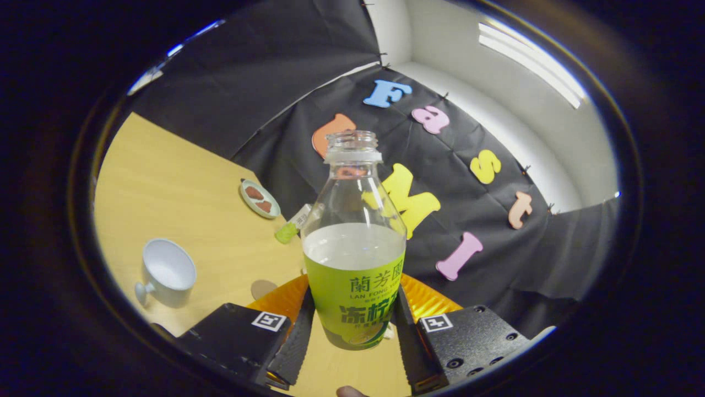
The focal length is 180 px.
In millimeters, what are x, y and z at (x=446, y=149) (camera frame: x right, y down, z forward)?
(505, -338, 871)

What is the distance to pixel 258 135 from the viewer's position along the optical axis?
0.897m

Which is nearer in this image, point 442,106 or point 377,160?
point 377,160

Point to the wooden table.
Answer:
[181, 193]

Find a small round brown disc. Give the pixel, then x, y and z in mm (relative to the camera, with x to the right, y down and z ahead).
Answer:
(263, 288), at (-228, 240, 336)

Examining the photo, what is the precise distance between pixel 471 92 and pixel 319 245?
6.269 ft

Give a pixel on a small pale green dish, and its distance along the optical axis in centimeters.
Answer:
(259, 198), 66.5 centimeters

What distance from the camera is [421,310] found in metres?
0.082

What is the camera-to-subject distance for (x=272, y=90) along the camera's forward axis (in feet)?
2.394

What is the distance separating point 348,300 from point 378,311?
2.6 centimetres

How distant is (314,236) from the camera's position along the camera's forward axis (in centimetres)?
9.3

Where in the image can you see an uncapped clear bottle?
(353,242)

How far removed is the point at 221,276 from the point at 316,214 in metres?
0.346

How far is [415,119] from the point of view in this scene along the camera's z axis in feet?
3.005

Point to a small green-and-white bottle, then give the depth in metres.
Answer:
(293, 225), 0.577 metres

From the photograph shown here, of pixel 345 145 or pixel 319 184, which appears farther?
pixel 319 184

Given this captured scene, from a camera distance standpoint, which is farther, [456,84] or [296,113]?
[456,84]

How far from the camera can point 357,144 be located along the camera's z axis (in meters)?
0.097

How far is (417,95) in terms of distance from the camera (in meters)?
0.970

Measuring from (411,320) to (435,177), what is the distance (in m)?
0.887

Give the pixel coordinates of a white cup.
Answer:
(167, 271)

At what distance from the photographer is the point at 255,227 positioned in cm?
54.7

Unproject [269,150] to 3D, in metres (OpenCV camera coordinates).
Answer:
(-0.507, -0.340, 0.888)
